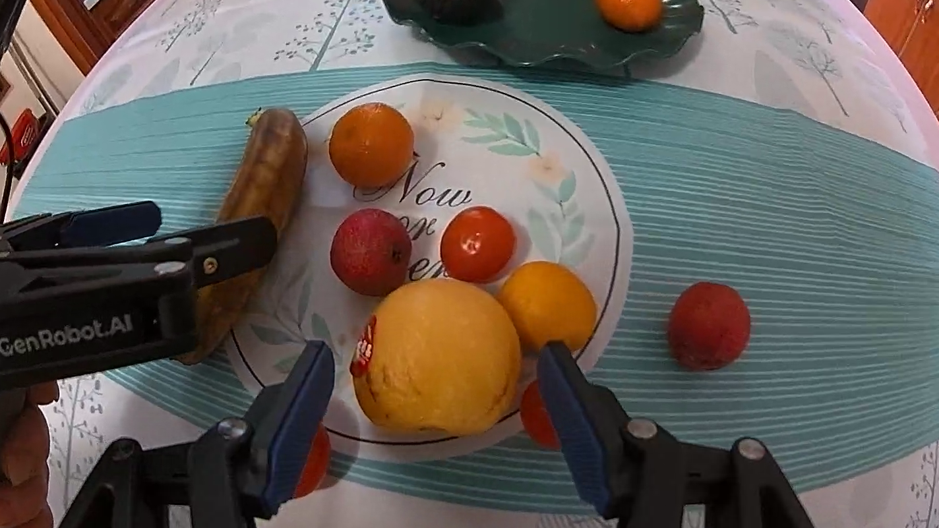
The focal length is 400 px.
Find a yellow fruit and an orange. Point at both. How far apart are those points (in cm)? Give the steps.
Yellow fruit: at (439, 352), depth ≈ 10.8 cm
Orange: at (369, 147), depth ≈ 17.0 cm
Offset in the image plane ≈ 7.7 cm
Depth offset = 17.0 - 10.8 = 6.2 cm
Distance = √(offset in the image plane² + depth offset²) = √(7.7² + 6.2²) = 9.9 cm
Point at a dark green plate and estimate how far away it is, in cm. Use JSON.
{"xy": [545, 19], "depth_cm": 23.6}
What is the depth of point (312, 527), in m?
0.125
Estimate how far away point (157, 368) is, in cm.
16.5
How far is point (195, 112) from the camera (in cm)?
25.8
